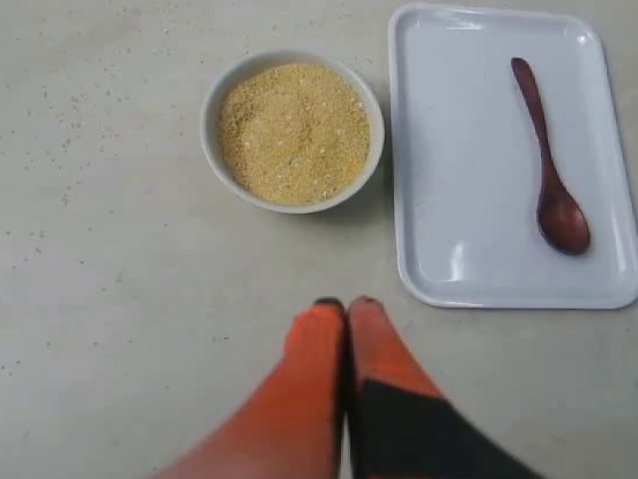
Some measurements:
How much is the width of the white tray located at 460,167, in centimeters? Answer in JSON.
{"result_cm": 19.4}
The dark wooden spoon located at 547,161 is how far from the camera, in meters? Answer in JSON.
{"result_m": 0.460}
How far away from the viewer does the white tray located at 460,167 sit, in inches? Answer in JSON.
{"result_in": 18.2}
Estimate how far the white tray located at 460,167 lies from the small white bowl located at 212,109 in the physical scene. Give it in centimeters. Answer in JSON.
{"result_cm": 20.1}
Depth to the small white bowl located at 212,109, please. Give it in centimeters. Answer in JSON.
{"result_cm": 39.5}
